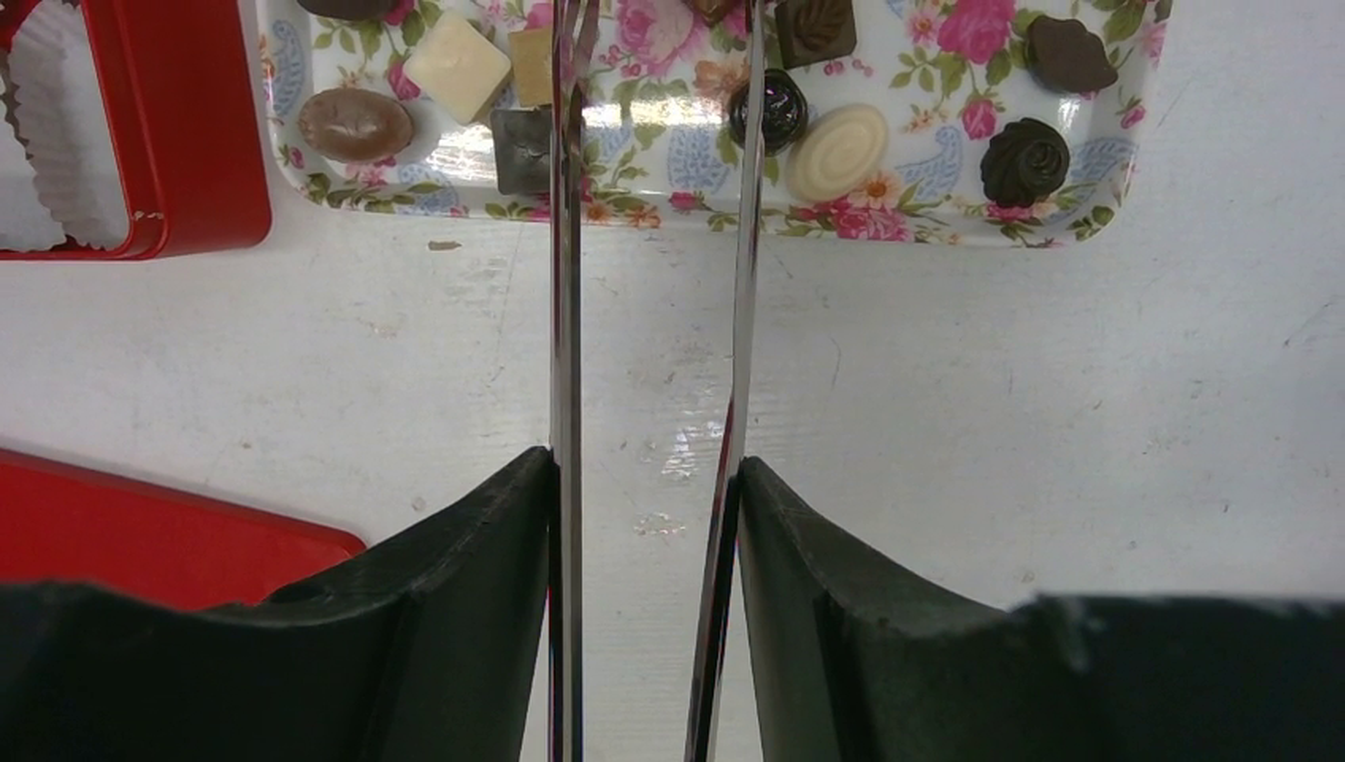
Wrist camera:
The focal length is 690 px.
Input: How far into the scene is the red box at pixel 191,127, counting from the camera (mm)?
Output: Close to 217mm.
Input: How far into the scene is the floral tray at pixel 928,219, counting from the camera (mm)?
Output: Close to 243mm.
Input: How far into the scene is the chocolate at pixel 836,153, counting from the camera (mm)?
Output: Close to 230mm.
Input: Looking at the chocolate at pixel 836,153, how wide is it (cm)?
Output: 2.5cm wide.
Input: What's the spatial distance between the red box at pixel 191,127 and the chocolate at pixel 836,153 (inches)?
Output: They're about 8.3in apart.
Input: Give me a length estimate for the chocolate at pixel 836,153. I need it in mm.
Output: Around 38mm long.
